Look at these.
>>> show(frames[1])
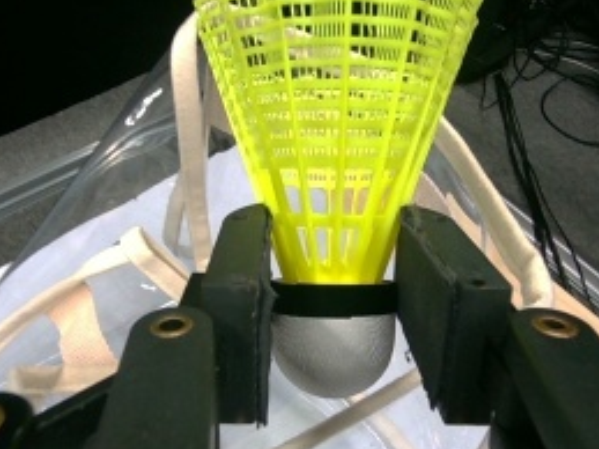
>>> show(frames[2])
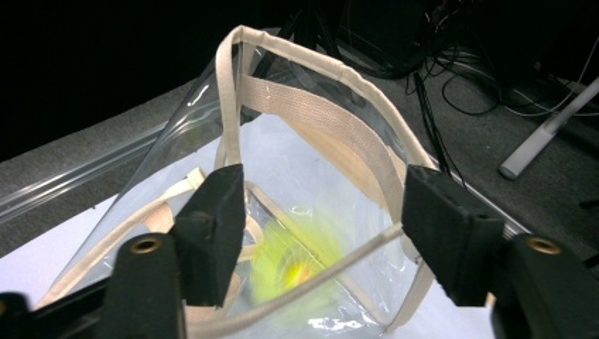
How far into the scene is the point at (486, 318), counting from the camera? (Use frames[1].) 73 millimetres
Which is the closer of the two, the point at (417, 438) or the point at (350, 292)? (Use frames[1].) The point at (350, 292)
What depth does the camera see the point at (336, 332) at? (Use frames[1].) 90 millimetres
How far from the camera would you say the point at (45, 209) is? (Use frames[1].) 1189 millimetres
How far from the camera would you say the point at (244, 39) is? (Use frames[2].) 213 millimetres
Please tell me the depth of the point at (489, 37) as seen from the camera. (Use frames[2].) 1431 millimetres
